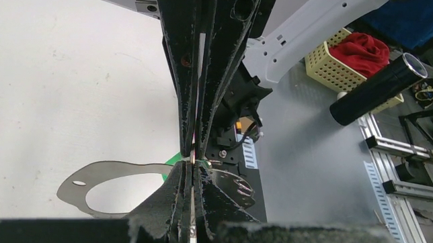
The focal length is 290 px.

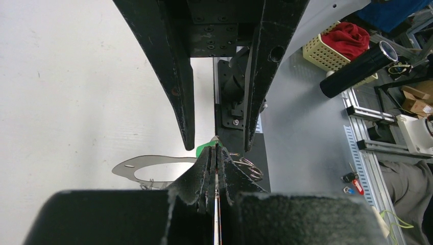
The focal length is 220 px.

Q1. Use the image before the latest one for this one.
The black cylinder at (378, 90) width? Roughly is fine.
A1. Around 7 cm, I'd say.

